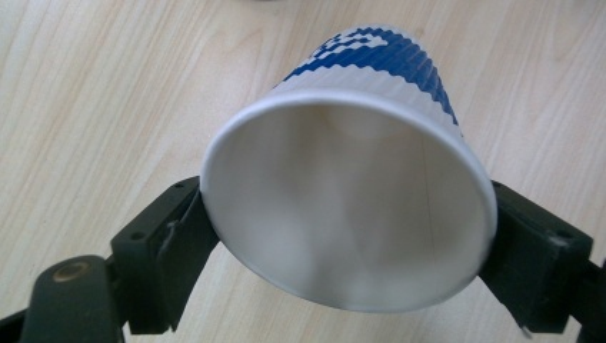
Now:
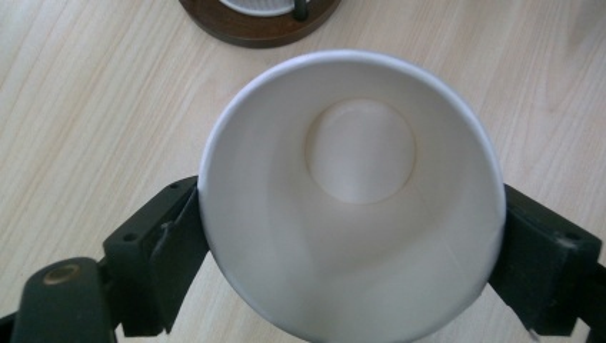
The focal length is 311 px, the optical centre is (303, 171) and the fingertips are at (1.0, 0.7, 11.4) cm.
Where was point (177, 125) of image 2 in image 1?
[188, 77]
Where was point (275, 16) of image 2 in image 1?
out of view
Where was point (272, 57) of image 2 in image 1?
[280, 10]
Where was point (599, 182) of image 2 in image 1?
[603, 130]
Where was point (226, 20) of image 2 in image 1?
out of view
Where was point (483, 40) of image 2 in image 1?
out of view
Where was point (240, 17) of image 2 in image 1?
out of view
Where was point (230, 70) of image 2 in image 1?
[238, 22]
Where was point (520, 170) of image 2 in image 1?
[526, 120]
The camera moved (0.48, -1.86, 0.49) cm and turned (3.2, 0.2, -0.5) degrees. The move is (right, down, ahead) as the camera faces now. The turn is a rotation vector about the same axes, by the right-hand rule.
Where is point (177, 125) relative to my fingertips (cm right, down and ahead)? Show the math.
Match in image 1: (188, 77)
Lens distortion: small
Without the rotation = (188, 77) rotated by (-3.2, -0.2, 0.5) degrees = (189, 95)
Parallax in y = 95 - 125 = -30 px
Pixels from centre = 95 - 171 = -76 px
Depth = (focal length * move down - pixels from centre * move ahead) / parallax = (311 * (-1.86) - (-76) * 0.49) / (-30) = (-578.46 - (-37.24)) / (-30) = -541.22 / (-30) = 18.0 cm
Right of the camera = (x - centre x) * depth / focal length = (177 - 303) * 18.0 / 311 = -7.3 cm
Down from the camera = (y - centre y) * depth / focal length = (125 - 171) * 18.0 / 311 = -2.7 cm
From the fingertips = (right, down, depth) - fingertips = (-7.3, -2.7, 18.0) - (1.0, 0.7, 11.4) = (-8.3, -3.4, 6.6) cm
If I closed now, would that point be between the fingertips? no
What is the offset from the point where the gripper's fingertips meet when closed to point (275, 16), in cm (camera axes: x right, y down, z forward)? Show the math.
Match in image 1: out of view, so can't triangulate
Depth ~ 17.3 cm
Right of the camera = (x - centre x) * depth / focal length = (275 - 303) * 17.3 / 311 = -1.6 cm
Down from the camera = (y - centre y) * depth / focal length = (16 - 171) * 17.3 / 311 = -8.6 cm
From the fingertips = (right, down, depth) - fingertips = (-1.6, -8.6, 17.3) - (1.0, 0.7, 11.4) = (-2.6, -9.3, 5.9) cm
If I closed now, would that point be between the fingertips? no
